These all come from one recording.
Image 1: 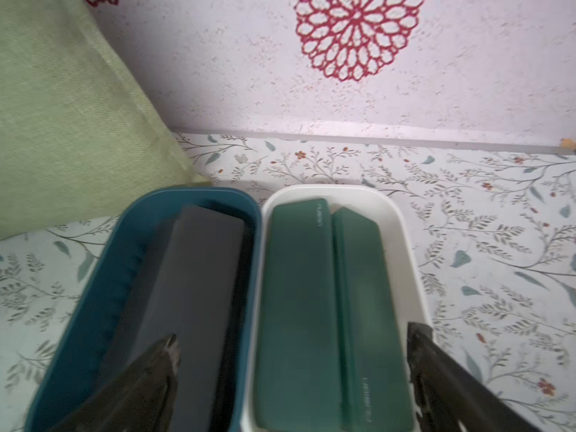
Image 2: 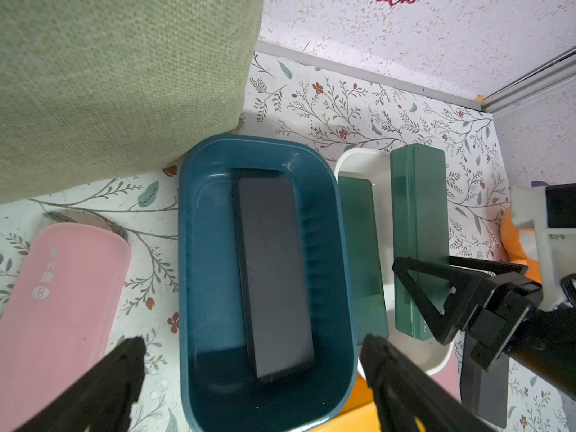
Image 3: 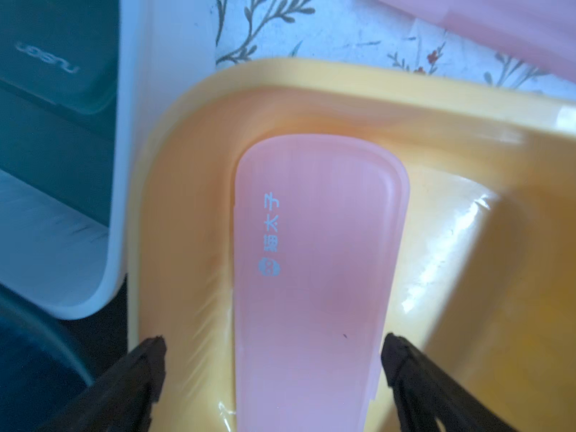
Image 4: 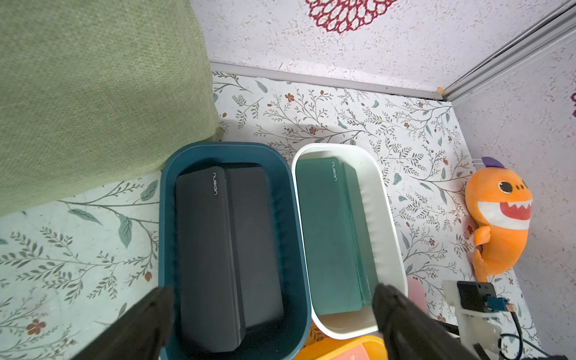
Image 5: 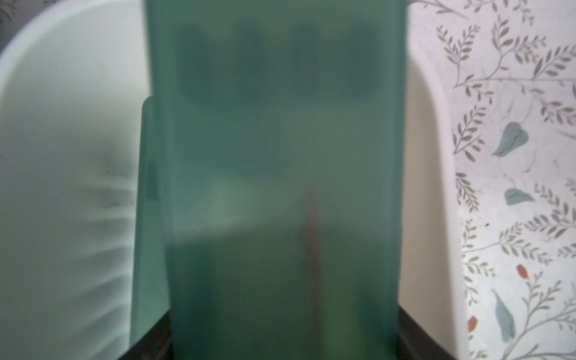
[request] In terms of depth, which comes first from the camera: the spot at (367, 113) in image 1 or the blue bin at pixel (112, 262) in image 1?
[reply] The blue bin at pixel (112, 262) in image 1
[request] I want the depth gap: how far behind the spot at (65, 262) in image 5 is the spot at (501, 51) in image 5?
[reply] About 6.7cm
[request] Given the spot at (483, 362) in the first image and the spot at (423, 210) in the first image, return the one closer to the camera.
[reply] The spot at (483, 362) in the first image
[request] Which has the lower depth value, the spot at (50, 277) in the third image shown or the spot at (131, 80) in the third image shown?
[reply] The spot at (131, 80) in the third image shown
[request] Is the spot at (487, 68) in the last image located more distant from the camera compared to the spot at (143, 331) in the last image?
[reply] Yes
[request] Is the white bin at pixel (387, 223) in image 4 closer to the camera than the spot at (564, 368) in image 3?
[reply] No
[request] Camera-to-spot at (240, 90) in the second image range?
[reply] About 17.9cm
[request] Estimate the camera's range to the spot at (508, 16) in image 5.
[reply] About 15.8cm
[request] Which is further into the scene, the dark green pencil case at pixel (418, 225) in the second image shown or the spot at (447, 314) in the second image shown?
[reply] The dark green pencil case at pixel (418, 225) in the second image shown
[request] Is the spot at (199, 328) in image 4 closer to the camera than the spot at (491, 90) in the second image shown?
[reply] Yes
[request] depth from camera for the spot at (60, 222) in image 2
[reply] About 19.7cm
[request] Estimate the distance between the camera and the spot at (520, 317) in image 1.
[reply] About 27.7cm
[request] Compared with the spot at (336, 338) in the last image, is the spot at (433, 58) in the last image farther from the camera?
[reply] Yes
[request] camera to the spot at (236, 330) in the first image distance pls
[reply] About 24.1cm
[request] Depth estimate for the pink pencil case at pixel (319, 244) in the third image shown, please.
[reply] About 11.4cm
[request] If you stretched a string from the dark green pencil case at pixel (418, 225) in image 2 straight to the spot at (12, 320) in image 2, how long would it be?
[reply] About 37.7cm
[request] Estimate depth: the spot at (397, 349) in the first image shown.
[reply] About 22.2cm
